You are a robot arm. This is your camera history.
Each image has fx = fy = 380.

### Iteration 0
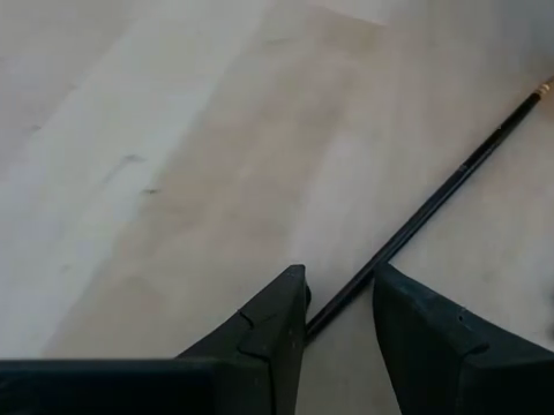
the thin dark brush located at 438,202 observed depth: 11.6 cm

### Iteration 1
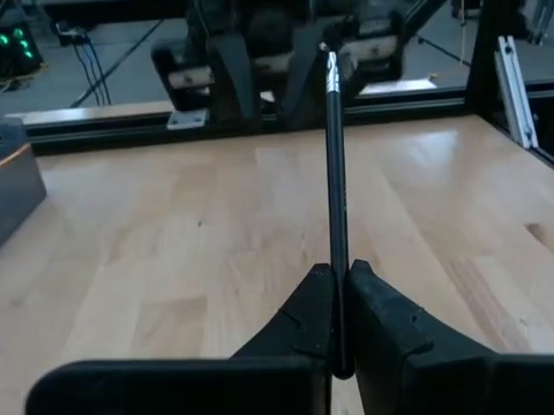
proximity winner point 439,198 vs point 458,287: point 458,287
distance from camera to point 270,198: 38.7 cm
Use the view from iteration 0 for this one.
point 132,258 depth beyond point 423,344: 4.3 cm
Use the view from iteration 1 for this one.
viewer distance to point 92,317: 27.9 cm
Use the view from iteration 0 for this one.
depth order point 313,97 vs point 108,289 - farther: point 313,97
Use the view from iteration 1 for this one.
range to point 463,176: 39.4 cm
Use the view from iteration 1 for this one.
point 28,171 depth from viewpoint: 39.7 cm
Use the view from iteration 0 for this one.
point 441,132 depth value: 12.6 cm
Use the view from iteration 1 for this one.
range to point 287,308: 7.7 cm
